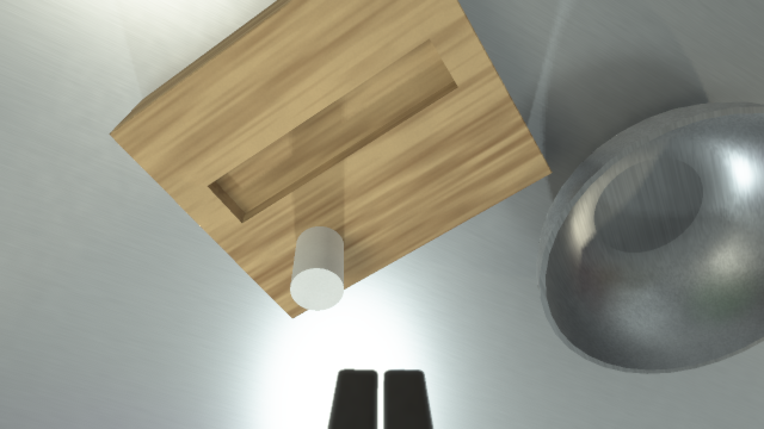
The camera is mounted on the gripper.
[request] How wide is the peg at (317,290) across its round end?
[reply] 2 centimetres
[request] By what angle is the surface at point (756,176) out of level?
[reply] 43 degrees
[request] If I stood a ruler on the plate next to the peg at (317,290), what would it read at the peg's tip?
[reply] 3 centimetres
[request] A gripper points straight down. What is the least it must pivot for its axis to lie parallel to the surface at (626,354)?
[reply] 11 degrees
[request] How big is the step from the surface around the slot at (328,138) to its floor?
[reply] 1 centimetre
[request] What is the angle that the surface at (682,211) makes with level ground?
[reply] 0 degrees
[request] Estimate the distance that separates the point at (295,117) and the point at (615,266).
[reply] 22 centimetres
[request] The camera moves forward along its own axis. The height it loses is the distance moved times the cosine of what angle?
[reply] 30 degrees
